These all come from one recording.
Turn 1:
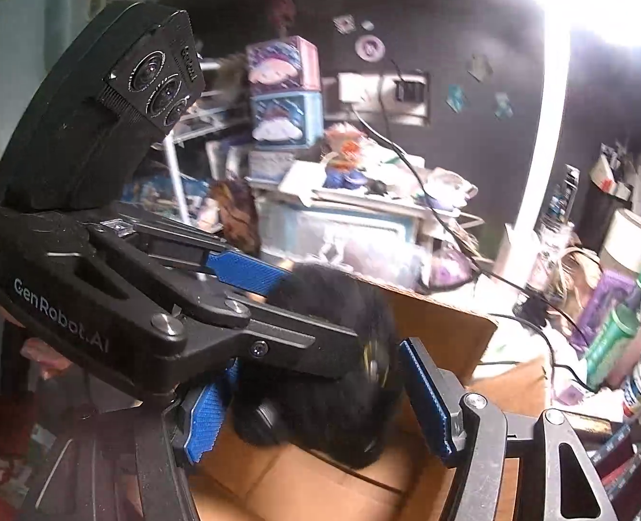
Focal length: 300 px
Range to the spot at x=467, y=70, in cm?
roughly 37.1 centimeters
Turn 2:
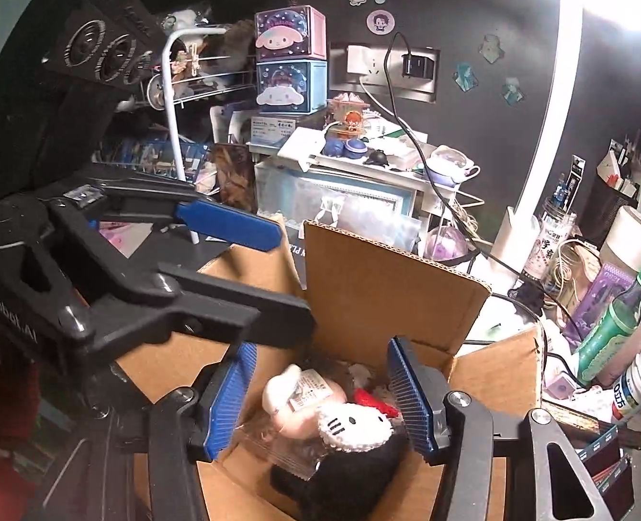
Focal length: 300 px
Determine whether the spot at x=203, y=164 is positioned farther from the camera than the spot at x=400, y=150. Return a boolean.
true
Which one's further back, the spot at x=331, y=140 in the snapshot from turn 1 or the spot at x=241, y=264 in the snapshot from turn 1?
the spot at x=331, y=140 in the snapshot from turn 1
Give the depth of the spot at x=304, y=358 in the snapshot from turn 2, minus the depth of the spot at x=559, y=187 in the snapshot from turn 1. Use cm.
-9.7 centimeters
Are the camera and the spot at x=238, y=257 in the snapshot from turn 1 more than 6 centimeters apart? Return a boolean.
true
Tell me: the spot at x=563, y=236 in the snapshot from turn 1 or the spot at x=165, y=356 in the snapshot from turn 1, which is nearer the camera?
the spot at x=165, y=356 in the snapshot from turn 1
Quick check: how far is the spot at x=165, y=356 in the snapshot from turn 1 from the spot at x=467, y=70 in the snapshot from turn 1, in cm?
roughly 54.0 centimeters
